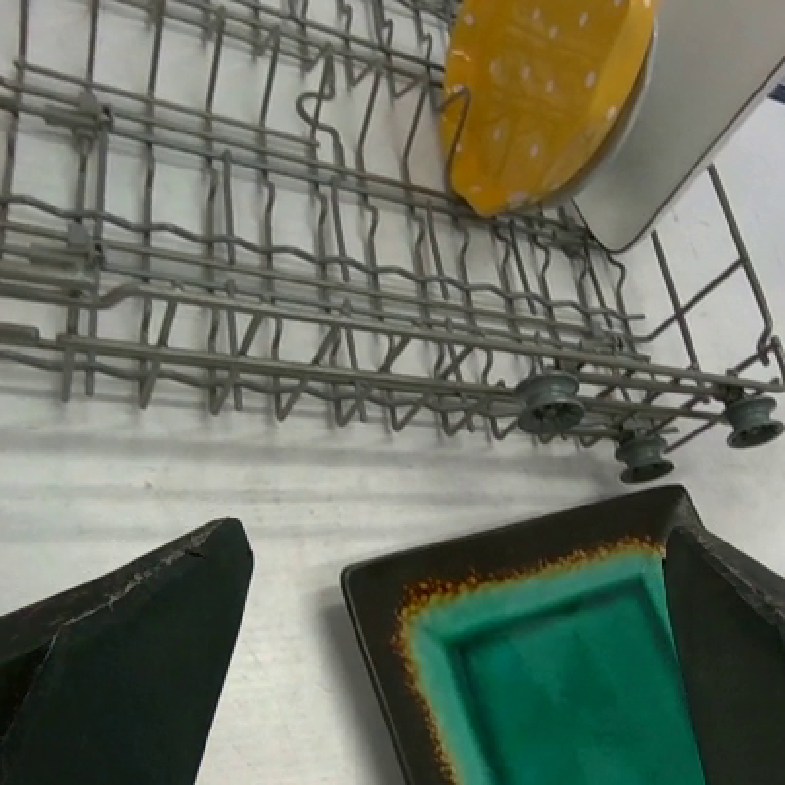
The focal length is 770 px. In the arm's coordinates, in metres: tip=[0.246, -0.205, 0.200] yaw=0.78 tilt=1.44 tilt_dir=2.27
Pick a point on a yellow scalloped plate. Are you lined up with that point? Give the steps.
Yellow scalloped plate: pixel (544, 59)
Where the gripper would land if it went straight down: (229, 718)
Offset right in the image: about 0.088 m
Offset up in the image: about 0.335 m
Image right, in the arm's axes = (cos(yaw), sin(yaw)) = (cos(0.78), sin(0.78)) = (0.711, 0.703)
Image up, in the arm's axes = (-sin(yaw), cos(yaw)) = (-0.703, 0.711)
Move = offset right * image right + offset up * image up = 0.088 * (0.711, 0.703) + 0.335 * (-0.703, 0.711) = (-0.173, 0.300) m
Target = tip + move = (0.246, -0.205) + (-0.173, 0.300) = (0.073, 0.095) m
Length of the move = sqrt((-0.173)^2 + 0.300^2) = 0.346 m
Lined up (within 0.02 m)? 0.346 >= 0.02, so no
